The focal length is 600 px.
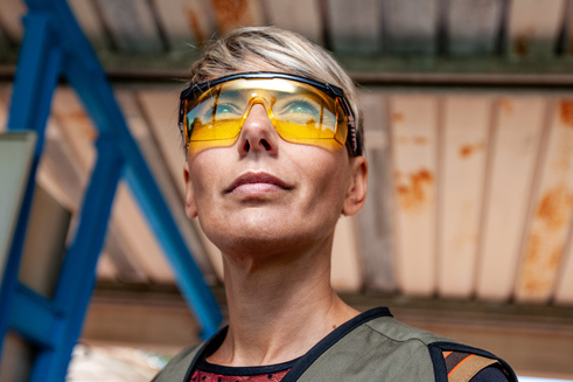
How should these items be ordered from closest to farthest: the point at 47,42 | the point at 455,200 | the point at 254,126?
the point at 254,126
the point at 47,42
the point at 455,200

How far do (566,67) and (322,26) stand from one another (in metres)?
1.32

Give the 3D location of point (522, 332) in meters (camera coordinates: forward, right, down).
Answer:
(5.17, 2.08, 1.25)

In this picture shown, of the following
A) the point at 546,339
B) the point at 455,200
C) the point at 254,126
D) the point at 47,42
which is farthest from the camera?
the point at 546,339

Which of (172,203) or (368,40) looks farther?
(172,203)

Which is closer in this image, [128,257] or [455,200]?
[455,200]

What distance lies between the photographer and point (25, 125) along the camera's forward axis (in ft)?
8.28

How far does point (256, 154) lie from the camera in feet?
3.75

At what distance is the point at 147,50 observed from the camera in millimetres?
3634

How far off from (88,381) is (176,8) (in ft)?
16.8

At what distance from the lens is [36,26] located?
2.69m

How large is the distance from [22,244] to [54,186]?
2.39 meters

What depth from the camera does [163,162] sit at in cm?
436

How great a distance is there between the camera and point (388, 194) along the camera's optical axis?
13.8 ft

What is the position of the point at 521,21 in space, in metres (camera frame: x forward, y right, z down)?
(3.11, 1.22, -0.88)

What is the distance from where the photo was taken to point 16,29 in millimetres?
3689

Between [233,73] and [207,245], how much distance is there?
3935 millimetres

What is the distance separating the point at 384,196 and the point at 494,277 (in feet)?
4.23

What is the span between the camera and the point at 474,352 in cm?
90

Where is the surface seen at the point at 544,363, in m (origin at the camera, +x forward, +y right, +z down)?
(5.07, 2.24, 1.50)

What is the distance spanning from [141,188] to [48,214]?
1.08 meters

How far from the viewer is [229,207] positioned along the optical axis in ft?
3.67

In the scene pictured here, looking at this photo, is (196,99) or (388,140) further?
(388,140)
